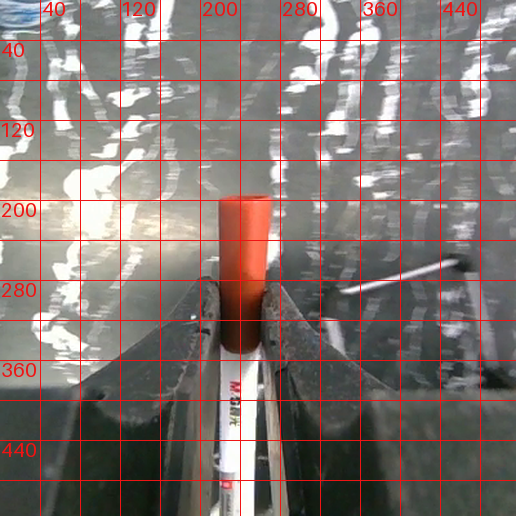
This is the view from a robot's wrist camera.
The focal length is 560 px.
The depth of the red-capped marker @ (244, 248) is 0.132 meters.
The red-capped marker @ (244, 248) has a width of 0.011 meters.
